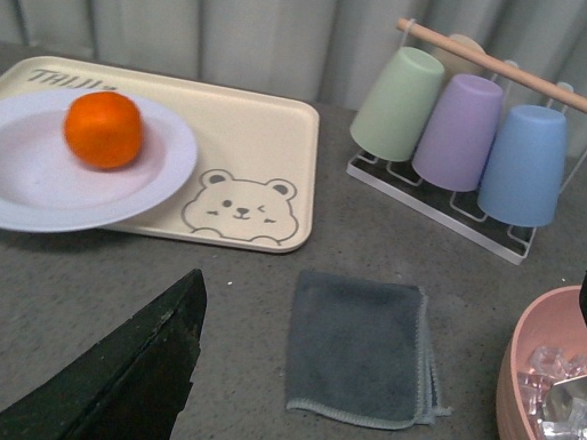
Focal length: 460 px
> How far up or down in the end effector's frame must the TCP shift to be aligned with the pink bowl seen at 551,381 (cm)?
23.6 centimeters down
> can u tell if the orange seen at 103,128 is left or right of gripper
left
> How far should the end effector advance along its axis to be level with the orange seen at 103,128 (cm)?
roughly 32.1 centimeters
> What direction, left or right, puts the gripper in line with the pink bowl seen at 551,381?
right
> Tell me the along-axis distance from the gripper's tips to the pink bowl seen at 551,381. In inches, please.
roughly 5.7 inches
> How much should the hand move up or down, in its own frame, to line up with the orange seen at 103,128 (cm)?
10.4 centimeters down
